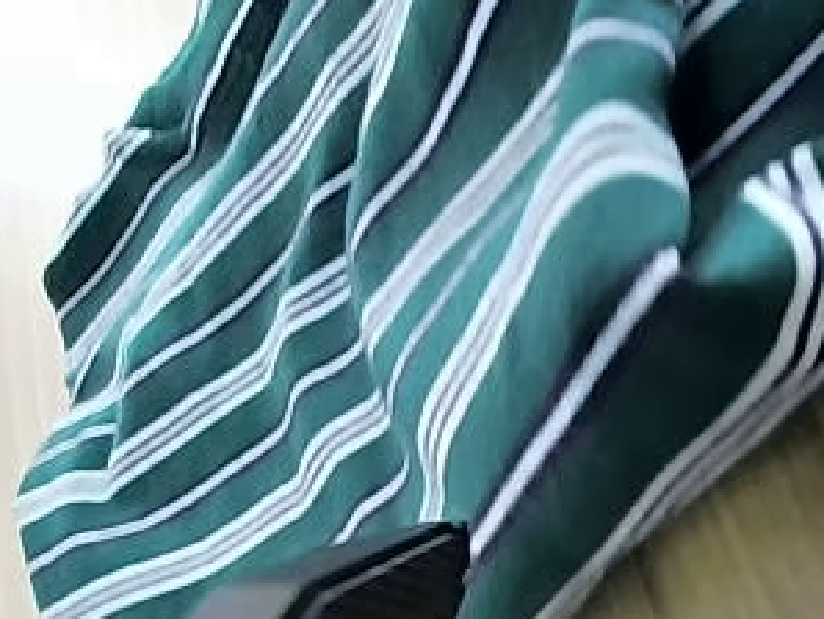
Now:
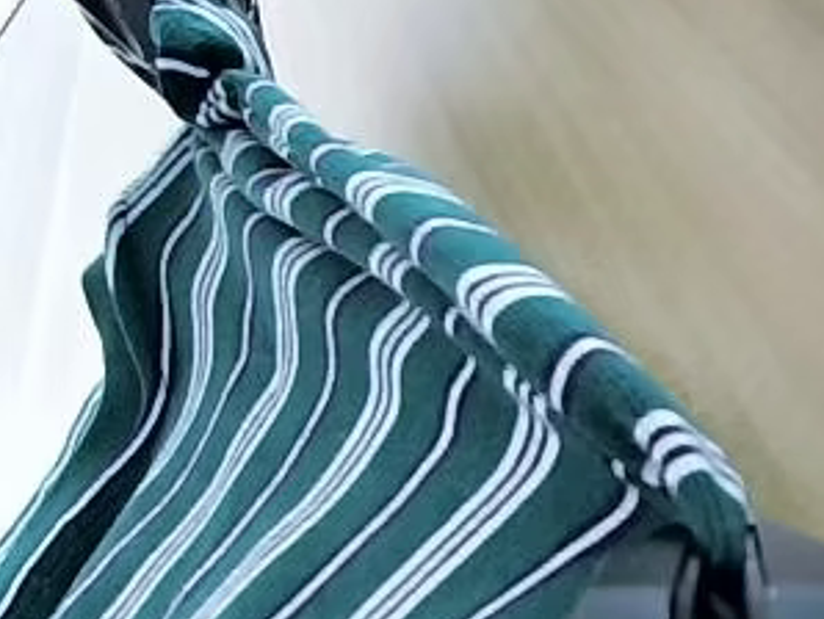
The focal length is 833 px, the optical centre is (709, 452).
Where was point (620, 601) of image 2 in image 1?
moved
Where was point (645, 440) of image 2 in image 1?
moved
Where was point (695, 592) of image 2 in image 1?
on the gripper
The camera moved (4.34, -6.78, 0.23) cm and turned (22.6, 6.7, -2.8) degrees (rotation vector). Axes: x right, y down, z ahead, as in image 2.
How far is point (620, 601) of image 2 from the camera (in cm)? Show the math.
Same point in image 1: it moved, so can't triangulate
Depth by eye ≈ 7.5 cm
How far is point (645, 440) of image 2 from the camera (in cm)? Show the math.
Same point in image 1: it moved, so can't triangulate
Depth by eye ≈ 10.0 cm
